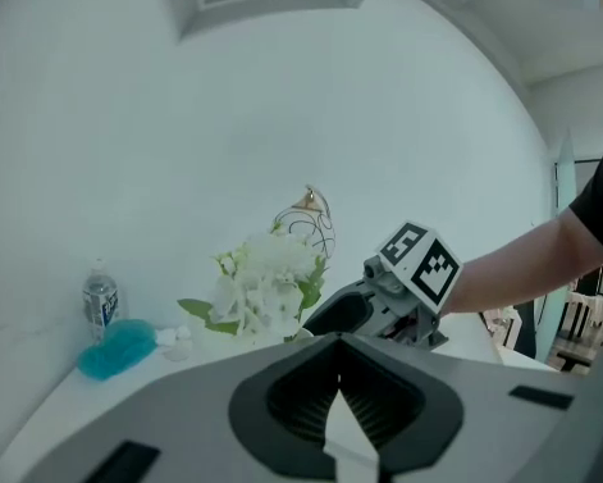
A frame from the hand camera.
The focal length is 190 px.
Question: Nearer to camera: the point at 297,147, or the point at 478,205?
Answer: the point at 297,147

Question: So how far away from us is the point at 430,311 in this picture, in mm?
Answer: about 162 mm

Question: I want to know how far the point at 387,126 is from the camera. (Unit: mm)
Answer: about 504 mm

Question: Distance of the point at 382,203 from the lens, in mm?
Answer: about 528 mm

Question: Give me the range from the camera to the point at 190,221. (Unit: mm)
Answer: about 433 mm

Question: Looking at this photo, what's the depth of the point at 419,209, in mm?
Answer: about 551 mm

Question: What's the distance between the point at 297,147 and the point at 387,126, in mm?
Answer: about 298 mm

